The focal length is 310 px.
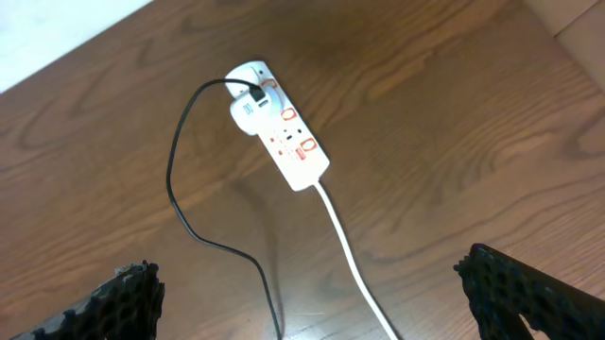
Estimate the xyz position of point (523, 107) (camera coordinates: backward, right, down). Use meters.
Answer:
(-0.432, 0.318, -0.087)

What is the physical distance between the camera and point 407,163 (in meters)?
0.438

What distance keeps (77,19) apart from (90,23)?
0.020 meters

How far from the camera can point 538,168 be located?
1.375ft

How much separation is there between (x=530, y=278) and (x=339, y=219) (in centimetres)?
37.3

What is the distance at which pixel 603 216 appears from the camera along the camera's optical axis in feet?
1.321

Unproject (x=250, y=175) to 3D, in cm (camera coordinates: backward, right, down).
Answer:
(-45.8, -7.4, 1.0)

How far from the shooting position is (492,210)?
0.417 metres

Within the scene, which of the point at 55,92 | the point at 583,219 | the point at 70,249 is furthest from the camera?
the point at 55,92

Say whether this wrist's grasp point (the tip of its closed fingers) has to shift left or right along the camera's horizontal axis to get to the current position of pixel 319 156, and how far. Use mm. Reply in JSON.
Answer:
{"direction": "right", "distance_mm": 27}

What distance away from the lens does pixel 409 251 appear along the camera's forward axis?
0.420m

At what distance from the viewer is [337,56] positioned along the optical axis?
1.550ft

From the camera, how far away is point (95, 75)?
51.1cm

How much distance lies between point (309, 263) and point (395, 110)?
25.4 centimetres

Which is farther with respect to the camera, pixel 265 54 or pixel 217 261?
pixel 265 54

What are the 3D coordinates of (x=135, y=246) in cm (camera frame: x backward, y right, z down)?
(-46.0, -24.8, 11.9)

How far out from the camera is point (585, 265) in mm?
397

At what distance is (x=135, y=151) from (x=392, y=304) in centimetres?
44.5

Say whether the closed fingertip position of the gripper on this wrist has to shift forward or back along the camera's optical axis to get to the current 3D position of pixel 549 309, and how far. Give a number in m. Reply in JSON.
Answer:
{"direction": "back", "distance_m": 0.034}

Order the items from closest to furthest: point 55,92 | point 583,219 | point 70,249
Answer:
point 583,219, point 70,249, point 55,92

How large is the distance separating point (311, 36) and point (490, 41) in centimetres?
26.7

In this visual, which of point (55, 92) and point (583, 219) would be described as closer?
point (583, 219)

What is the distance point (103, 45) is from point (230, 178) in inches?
12.84

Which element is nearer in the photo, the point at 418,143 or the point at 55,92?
the point at 418,143

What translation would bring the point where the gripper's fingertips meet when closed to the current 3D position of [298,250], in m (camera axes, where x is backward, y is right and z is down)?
(-0.341, -0.002, 0.082)

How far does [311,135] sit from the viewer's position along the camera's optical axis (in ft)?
1.432

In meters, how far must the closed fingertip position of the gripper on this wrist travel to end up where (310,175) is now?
0.330
